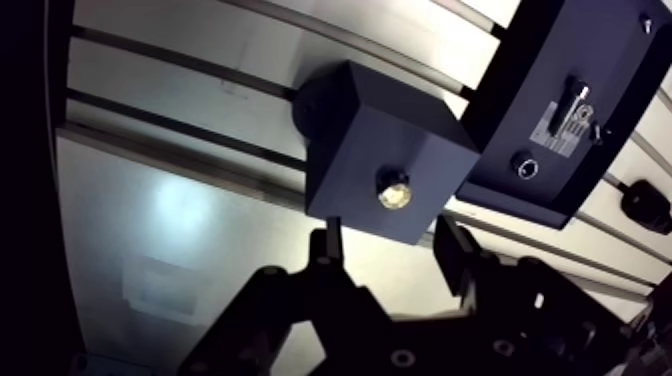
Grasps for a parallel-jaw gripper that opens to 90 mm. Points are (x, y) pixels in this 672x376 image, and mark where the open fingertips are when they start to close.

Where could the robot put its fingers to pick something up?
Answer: [[552, 93], [588, 107]]

